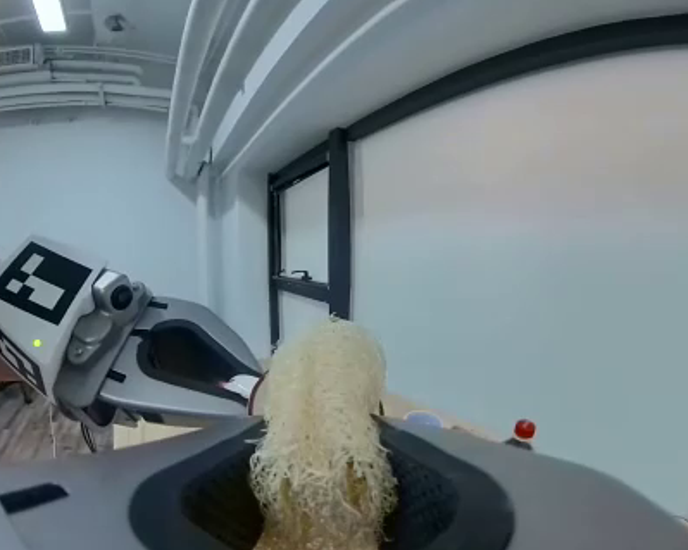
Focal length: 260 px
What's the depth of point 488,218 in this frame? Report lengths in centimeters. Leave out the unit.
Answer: 80.2
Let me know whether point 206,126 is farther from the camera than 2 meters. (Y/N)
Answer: N
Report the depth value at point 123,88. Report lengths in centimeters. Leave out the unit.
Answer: 165.5
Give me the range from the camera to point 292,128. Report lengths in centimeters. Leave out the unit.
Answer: 135.1
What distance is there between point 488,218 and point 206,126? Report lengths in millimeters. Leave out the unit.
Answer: 1726
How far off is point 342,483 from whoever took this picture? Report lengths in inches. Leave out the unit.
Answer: 2.7
